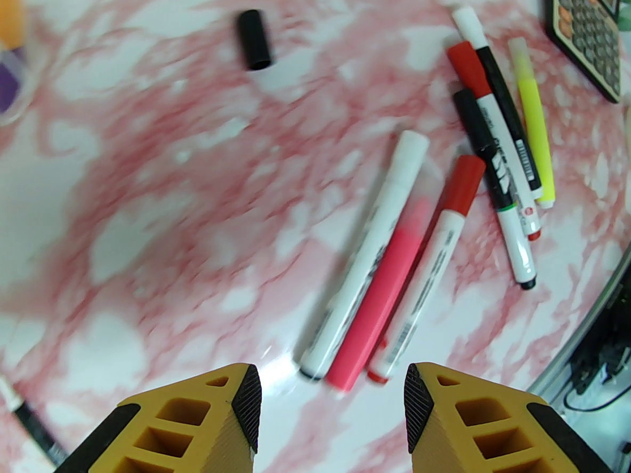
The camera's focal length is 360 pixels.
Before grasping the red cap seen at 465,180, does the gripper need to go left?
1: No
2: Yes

1

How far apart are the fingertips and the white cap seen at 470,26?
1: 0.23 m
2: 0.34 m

1

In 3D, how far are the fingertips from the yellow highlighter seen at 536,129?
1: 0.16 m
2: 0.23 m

2

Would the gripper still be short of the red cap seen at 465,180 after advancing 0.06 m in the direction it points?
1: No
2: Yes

2

